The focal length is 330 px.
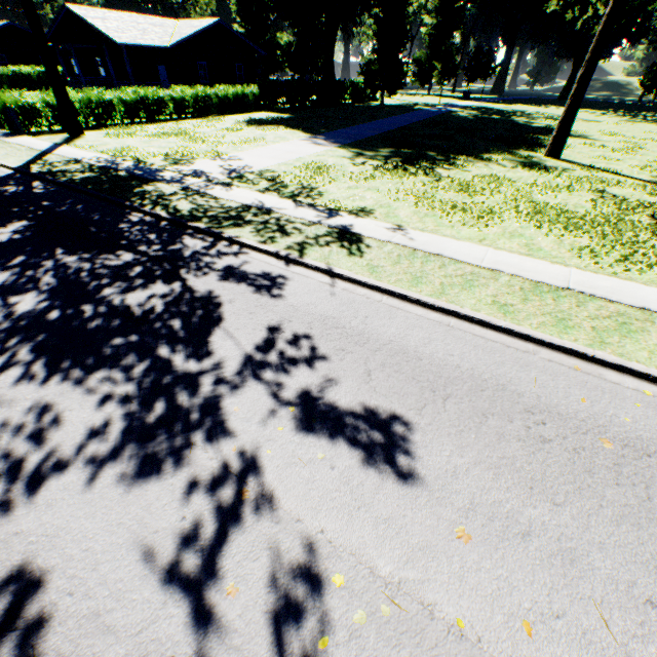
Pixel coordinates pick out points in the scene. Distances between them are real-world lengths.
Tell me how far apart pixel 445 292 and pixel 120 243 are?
765cm

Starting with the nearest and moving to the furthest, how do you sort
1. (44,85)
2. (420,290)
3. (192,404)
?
(192,404) → (420,290) → (44,85)

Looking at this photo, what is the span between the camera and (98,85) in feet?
120

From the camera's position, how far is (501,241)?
8836mm

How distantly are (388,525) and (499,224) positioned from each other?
9488 mm

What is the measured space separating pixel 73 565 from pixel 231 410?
6.48ft

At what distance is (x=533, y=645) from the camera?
2.59 m

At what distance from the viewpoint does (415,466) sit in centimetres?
373

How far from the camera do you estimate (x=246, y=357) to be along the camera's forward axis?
5.04m

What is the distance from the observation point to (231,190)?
446 inches

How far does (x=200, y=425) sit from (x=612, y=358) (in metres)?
6.15

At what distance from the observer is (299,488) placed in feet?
11.5

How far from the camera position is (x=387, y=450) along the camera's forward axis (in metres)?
3.88

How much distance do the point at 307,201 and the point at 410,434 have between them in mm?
9000

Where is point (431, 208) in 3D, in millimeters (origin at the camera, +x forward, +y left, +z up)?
(10680, -3354, 3888)

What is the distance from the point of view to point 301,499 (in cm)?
341

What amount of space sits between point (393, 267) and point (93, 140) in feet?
65.7

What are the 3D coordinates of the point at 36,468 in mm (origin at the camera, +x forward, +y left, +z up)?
(3582, 3185, -1528)

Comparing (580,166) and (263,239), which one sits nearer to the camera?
(263,239)

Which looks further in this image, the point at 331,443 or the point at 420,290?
the point at 420,290

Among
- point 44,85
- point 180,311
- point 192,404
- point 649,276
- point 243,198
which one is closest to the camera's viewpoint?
point 192,404

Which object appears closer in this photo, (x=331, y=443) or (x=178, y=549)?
(x=178, y=549)

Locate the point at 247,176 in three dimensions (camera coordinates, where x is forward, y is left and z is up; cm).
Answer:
(1323, 324, 614)
